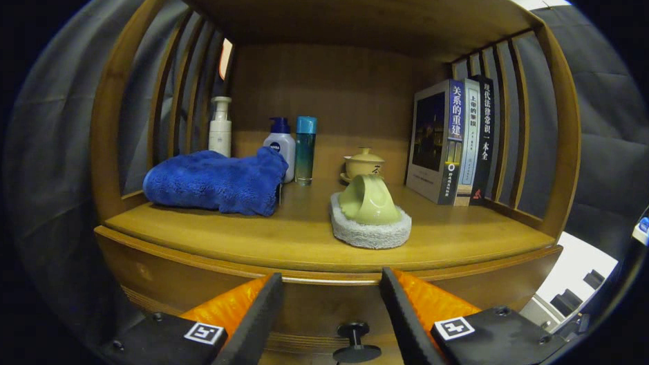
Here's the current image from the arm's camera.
After applying np.flipud to the image, which would appear higher, the pale green ceramic cup or the white pump bottle at x=220, y=125?
A) the white pump bottle
B) the pale green ceramic cup
Answer: B
Switching this landscape shot to portrait by rotating it 90 degrees to the right, is the white pump bottle at x=220, y=125 below or above the pale green ceramic cup?
A) above
B) below
Answer: A
With one ping from a sonar on the camera, would it pick up the echo off the white pump bottle at x=220, y=125 before the one off the pale green ceramic cup?
A) yes
B) no
Answer: B
If the image were flipped top-to-bottom, would the pale green ceramic cup lie to the right or left of the white pump bottle at x=220, y=125?
A) left
B) right
Answer: B
Which side of the photo, top or bottom, should a crop start from so that the white pump bottle at x=220, y=125 disappears before the pale green ceramic cup?
A) bottom
B) top
Answer: B
Is the blue towel at x=204, y=180 closer to the right or left edge of the photo?
A) left
B) right
Answer: A
